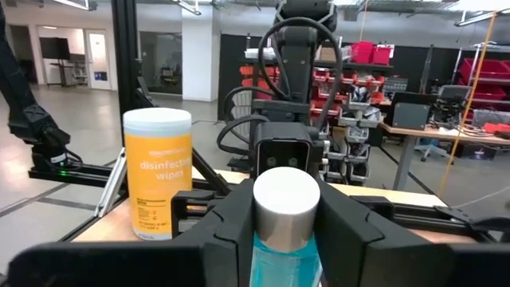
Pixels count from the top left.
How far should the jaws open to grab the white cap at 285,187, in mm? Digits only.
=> 19
